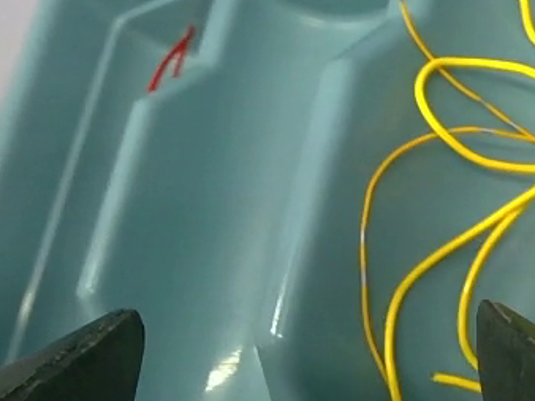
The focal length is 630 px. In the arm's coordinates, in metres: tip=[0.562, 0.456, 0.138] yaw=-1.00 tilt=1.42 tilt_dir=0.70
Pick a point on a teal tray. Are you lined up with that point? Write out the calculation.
Teal tray: at (197, 200)
Spot straight below the gripper: (466, 386)
Offset right in the picture: about -0.109 m
Offset up in the picture: about 0.099 m
Picture right, in the arm's axes = (cos(yaw), sin(yaw)) = (cos(-1.00), sin(-1.00)) = (0.540, -0.841)
Picture up, in the arm's axes = (-sin(yaw), cos(yaw)) = (0.841, 0.540)
Move = offset right * picture right + offset up * picture up = -0.109 * (0.540, -0.841) + 0.099 * (0.841, 0.540) = (0.024, 0.145) m
Target = tip + move = (0.562, 0.456) + (0.024, 0.145) = (0.586, 0.601) m
Distance to move = sqrt(0.024^2 + 0.145^2) = 0.147 m
Lined up (within 0.02 m)? 0.147 >= 0.02, so no
